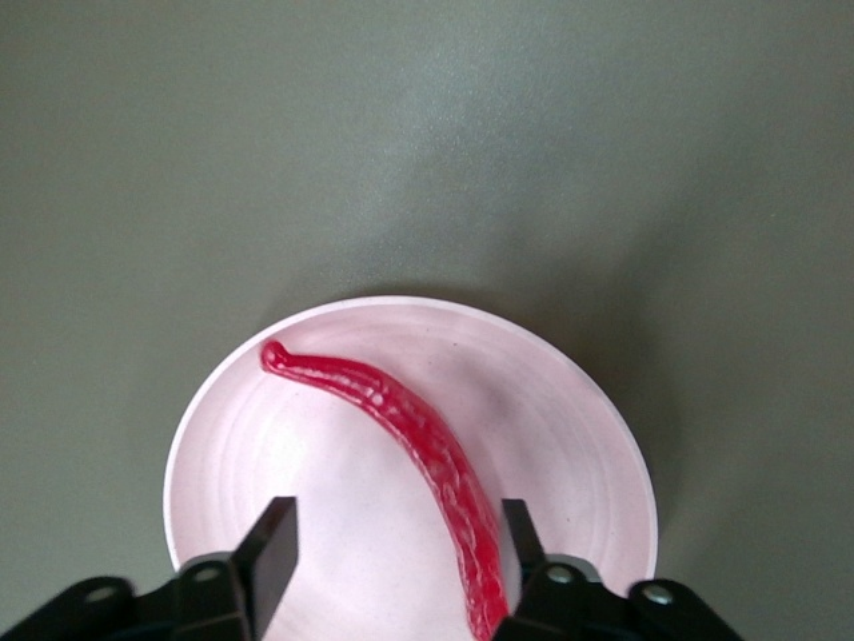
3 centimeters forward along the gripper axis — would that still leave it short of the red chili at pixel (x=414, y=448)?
yes

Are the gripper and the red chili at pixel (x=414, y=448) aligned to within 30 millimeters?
yes

